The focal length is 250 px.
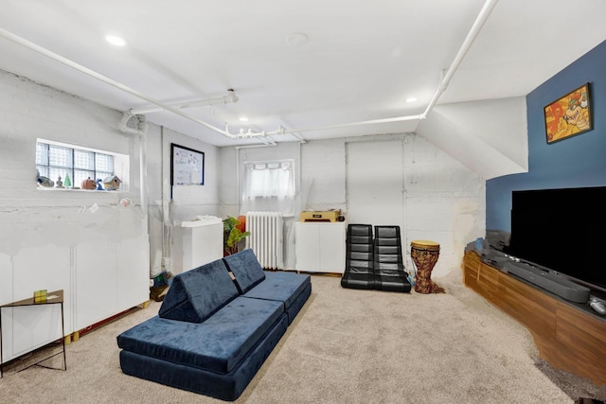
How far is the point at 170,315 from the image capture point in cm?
225

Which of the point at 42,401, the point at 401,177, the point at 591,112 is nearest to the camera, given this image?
the point at 42,401

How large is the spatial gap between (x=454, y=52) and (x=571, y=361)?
2.56m

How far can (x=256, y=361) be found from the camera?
196 cm

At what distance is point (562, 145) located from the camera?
2400 mm

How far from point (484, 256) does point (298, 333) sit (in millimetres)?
2749

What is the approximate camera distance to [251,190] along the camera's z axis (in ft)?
17.1

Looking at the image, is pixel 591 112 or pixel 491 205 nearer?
pixel 591 112

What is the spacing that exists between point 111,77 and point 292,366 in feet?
10.2

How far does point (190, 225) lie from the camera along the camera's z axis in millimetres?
3885

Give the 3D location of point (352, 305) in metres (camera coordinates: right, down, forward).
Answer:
(0.65, 1.35, 3.27)

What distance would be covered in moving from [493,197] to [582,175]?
1.67 meters

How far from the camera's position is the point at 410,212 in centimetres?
451

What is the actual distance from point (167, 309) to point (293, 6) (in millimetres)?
2583

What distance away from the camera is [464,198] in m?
4.24

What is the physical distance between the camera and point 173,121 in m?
3.72

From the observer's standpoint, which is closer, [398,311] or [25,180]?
[25,180]

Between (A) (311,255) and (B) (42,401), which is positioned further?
(A) (311,255)

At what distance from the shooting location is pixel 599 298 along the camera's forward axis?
191cm

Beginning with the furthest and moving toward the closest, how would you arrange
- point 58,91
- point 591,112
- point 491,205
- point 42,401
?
point 491,205 → point 58,91 → point 591,112 → point 42,401

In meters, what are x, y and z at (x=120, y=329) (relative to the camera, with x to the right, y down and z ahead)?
(-1.99, 1.40, 2.73)

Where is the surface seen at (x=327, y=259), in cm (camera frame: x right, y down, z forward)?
(44, 105, 454)

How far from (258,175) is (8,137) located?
11.3 feet
